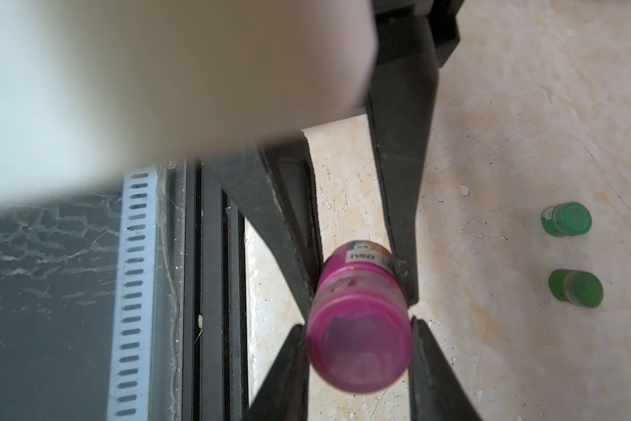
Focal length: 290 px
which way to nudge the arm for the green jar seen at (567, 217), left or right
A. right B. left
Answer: A. right
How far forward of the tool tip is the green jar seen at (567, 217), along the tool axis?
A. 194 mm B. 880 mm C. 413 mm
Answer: A. 194 mm
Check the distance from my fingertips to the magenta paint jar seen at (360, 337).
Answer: 10 mm
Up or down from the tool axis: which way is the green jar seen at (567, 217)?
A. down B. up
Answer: A. down
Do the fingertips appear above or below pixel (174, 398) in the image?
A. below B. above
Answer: B. above
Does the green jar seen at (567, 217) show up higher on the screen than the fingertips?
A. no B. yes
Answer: B. yes
